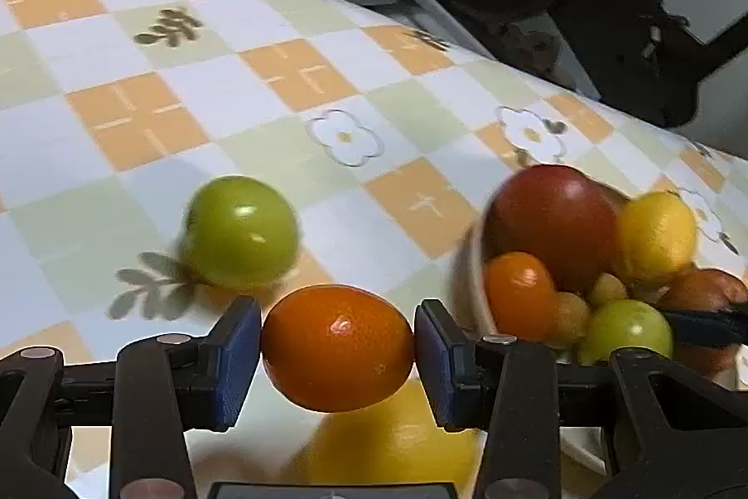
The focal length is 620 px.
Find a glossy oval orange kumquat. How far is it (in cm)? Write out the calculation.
Position in the image: (340, 346)
Opposite edges: (337, 284), (337, 413)
Span in pixels = 413 - 284 = 129 px
Actual span: about 3.2 cm
Distance from the camera = focal length * actual span / span in pixels = 620 * 3.2 / 129 = 15.4 cm
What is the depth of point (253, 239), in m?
0.230
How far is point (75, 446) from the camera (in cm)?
18.4
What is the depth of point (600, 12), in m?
1.233
